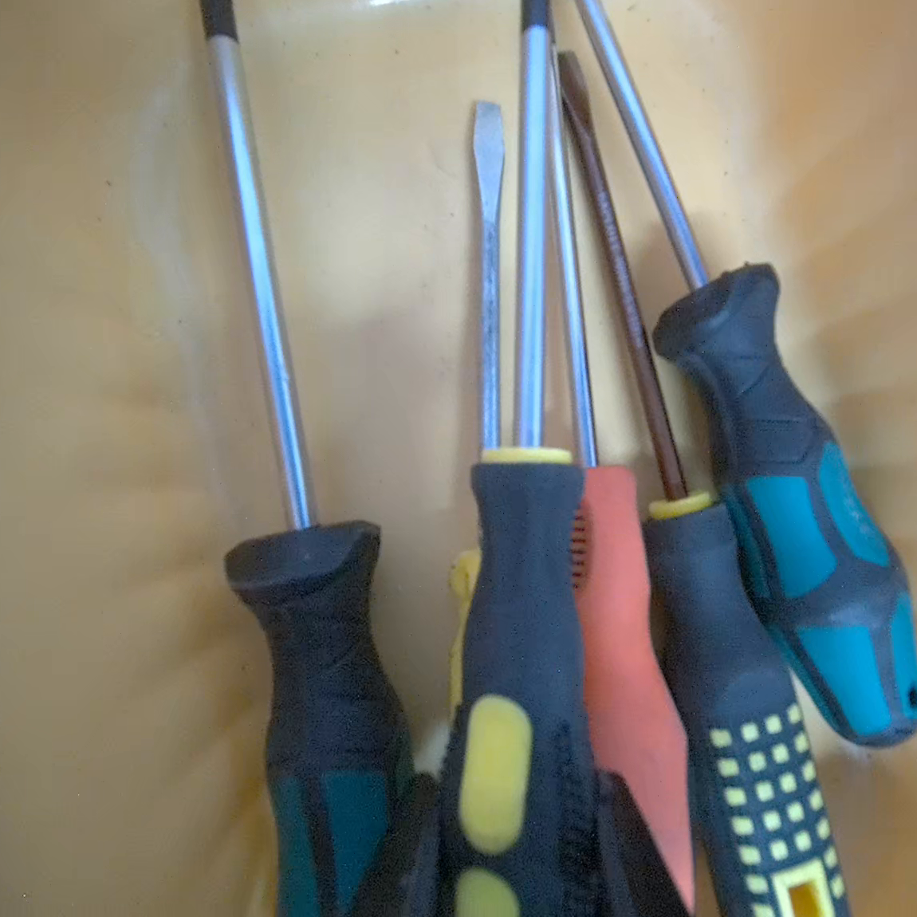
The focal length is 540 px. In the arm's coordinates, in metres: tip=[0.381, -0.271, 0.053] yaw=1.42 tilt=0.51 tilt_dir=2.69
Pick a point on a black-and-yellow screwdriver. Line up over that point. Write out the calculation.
Black-and-yellow screwdriver: at (521, 622)
Where the gripper would land: (512, 780)
Gap right in the image ≈ 0.000 m
Gap up in the image ≈ 0.028 m
Image right, in the arm's axes = (cos(yaw), sin(yaw)) = (cos(1.42), sin(1.42)) = (0.150, 0.989)
Image up, in the arm's axes = (-sin(yaw), cos(yaw)) = (-0.989, 0.150)
Move = gap right * image right + gap up * image up = 0.000 * (0.150, 0.989) + 0.028 * (-0.989, 0.150) = (-0.028, 0.004) m
Goal = tip + move = (0.381, -0.271) + (-0.028, 0.004) = (0.353, -0.267) m
Distance to move = sqrt((-0.028)^2 + 0.004^2) = 0.028 m
Already lined up (within 0.02 m)? 0.028 >= 0.02, so no
